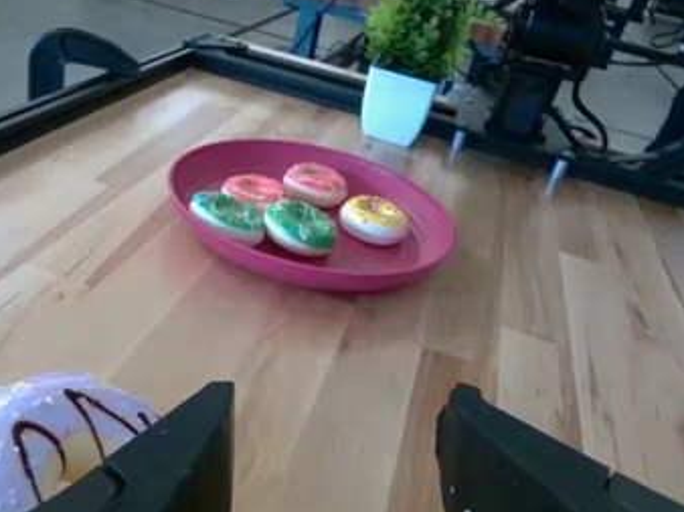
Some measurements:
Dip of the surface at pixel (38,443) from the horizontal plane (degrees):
33
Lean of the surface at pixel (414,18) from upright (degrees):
23
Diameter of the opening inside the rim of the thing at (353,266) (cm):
18.9
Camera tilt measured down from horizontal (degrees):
27
